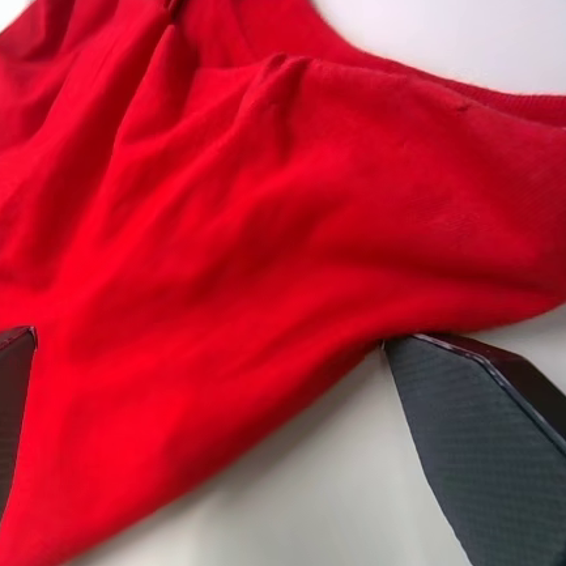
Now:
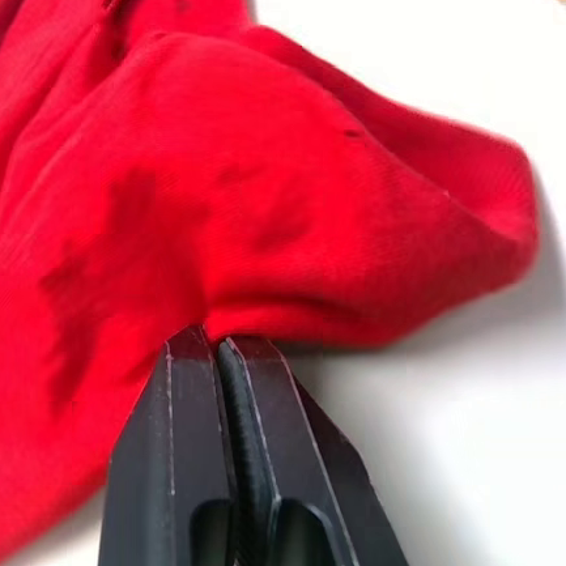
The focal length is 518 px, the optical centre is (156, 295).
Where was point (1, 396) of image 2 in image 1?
[115, 370]
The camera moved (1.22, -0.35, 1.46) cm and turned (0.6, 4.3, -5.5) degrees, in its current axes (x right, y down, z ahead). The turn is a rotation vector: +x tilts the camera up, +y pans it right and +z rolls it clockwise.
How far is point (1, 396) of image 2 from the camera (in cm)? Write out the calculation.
Same point in image 1: (115, 370)
Lens distortion: small
Corrected for the turn = (115, 370) rotated by (-0.6, -4.3, 5.5) degrees = (68, 370)
Parallax in x = 68 - 1 = 67 px
Pixels from centre = 68 - 156 = -88 px
Depth = (focal length * move right - pixels from centre * move ahead) / parallax = (518 * 1.22 - (-88) * 1.46) / 67 = (631.96 - (-128.48)) / 67 = 760.44 / 67 = 11.3 cm
